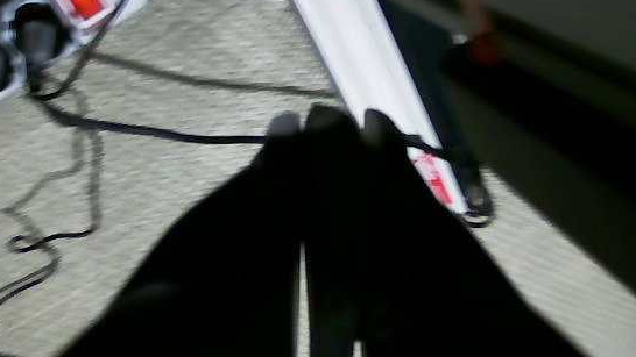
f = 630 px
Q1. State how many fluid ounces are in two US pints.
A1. 32 US fluid ounces

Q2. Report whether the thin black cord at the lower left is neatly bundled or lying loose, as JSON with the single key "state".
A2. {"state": "lying loose"}

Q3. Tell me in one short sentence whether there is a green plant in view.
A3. No, there is no green plant in view.

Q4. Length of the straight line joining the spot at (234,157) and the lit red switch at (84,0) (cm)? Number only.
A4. 20.6

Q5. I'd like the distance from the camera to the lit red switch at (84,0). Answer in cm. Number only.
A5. 41.2

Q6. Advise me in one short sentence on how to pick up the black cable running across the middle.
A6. Grip it gently and lift slowly so you don't yank on whatever it's attached to.

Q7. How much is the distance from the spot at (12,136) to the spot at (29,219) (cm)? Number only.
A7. 7.9

